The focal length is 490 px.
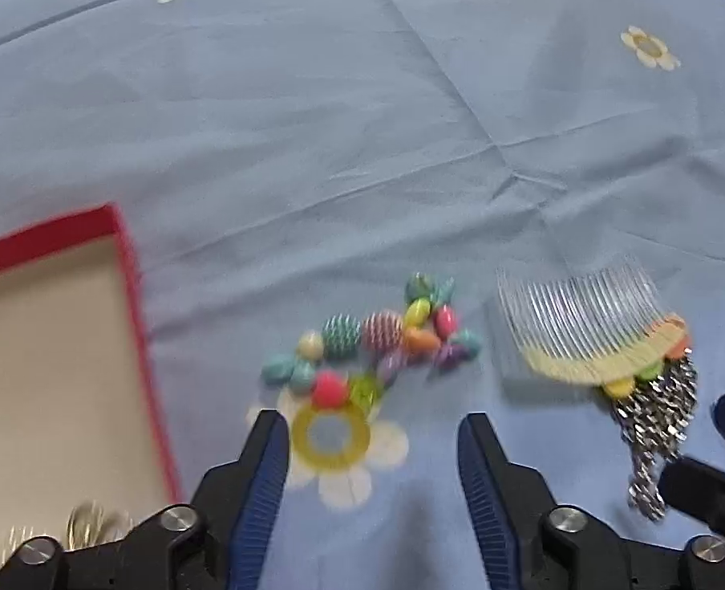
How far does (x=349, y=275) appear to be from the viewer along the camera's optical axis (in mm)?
186

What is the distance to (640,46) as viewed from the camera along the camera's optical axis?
0.926 feet

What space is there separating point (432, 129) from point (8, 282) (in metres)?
0.201

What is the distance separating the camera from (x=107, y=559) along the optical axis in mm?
71

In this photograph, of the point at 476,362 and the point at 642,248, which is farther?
the point at 642,248

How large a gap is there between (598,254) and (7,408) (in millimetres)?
252

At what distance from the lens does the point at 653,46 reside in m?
0.286

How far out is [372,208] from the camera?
0.199 metres

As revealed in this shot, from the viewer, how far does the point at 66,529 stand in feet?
0.440

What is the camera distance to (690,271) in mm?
200

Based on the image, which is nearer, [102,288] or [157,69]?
[102,288]

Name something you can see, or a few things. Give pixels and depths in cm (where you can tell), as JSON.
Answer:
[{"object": "colourful bead bracelet", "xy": [374, 337]}, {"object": "red-rimmed tray", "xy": [131, 285], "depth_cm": 15.4}, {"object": "clear hair comb", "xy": [589, 327]}, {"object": "silver chain", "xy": [656, 429]}]

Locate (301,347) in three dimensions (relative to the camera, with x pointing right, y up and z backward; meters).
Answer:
(-0.021, -0.018, -0.167)

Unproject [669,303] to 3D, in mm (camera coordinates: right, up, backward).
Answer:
(137, -3, -192)

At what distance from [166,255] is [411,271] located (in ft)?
0.316

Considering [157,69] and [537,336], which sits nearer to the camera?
[537,336]

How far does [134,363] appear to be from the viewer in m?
0.164

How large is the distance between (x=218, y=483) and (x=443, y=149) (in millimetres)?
175
